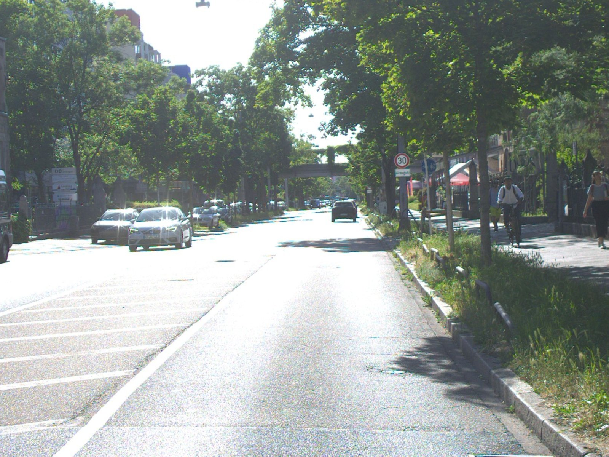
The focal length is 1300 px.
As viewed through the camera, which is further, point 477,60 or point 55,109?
point 55,109

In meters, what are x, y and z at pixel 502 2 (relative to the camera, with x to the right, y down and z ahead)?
(2.82, -3.18, 18.55)

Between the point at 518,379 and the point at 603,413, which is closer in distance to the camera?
the point at 603,413

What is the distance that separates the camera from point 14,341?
14.4 meters

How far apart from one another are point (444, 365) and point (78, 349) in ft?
12.7

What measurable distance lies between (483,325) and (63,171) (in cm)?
5674

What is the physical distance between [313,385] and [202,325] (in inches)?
196

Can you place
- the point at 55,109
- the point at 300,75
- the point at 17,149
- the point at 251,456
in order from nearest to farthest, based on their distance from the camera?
the point at 251,456 → the point at 300,75 → the point at 17,149 → the point at 55,109

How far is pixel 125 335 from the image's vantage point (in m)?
15.0

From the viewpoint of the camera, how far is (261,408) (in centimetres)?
994

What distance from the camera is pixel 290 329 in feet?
50.7

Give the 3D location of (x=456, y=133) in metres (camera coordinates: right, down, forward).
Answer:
(2.92, -1.81, 25.16)

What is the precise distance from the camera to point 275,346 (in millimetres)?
13795

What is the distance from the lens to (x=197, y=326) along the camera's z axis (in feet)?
52.0

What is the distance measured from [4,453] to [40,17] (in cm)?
7292

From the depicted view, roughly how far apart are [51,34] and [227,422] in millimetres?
71493

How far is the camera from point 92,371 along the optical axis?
12.0 metres

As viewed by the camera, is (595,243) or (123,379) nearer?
(123,379)

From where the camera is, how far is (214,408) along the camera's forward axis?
9.82m

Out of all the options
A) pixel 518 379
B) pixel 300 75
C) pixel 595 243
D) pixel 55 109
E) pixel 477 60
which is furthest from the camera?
pixel 55 109

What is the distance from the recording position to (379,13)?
1917 centimetres

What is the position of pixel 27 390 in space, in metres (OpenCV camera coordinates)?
(-2.27, 1.32, 10.72)

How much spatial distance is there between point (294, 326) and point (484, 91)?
218 inches
